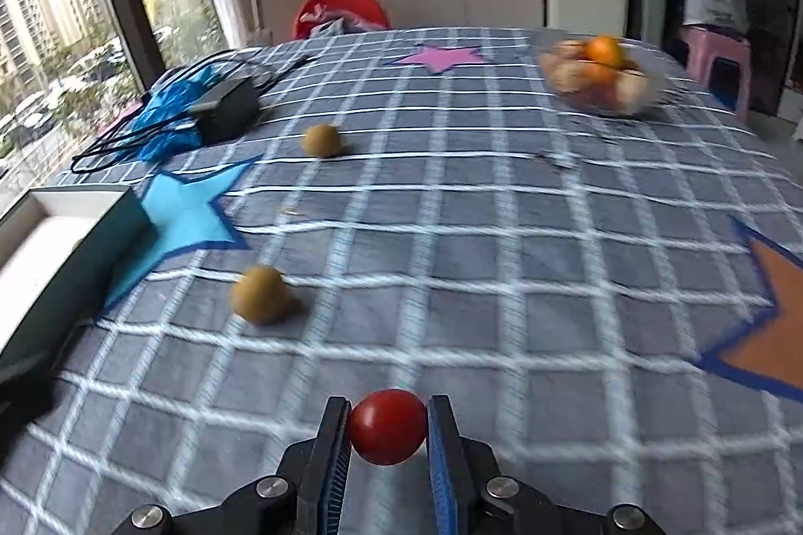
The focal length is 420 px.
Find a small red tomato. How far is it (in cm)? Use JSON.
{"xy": [388, 425], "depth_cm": 11.0}
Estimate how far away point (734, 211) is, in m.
0.194
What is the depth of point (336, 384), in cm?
16.3
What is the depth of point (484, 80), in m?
0.345
